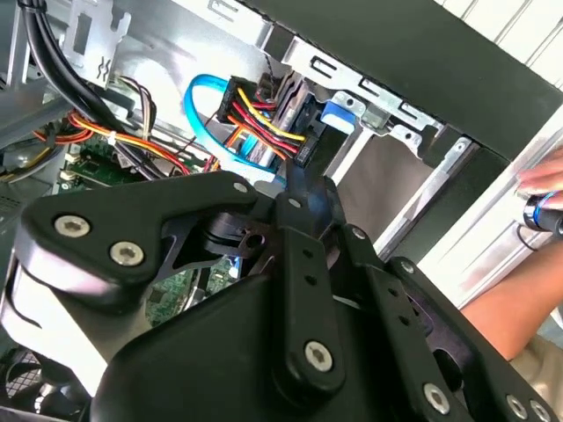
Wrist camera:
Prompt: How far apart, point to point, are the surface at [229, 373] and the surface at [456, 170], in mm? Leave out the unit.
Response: 155

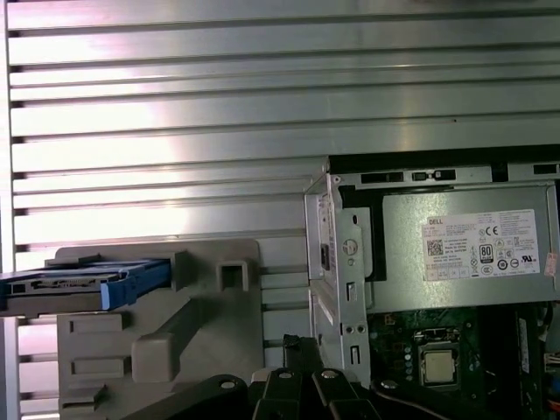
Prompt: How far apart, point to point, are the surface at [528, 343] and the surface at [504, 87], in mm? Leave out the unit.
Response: 281

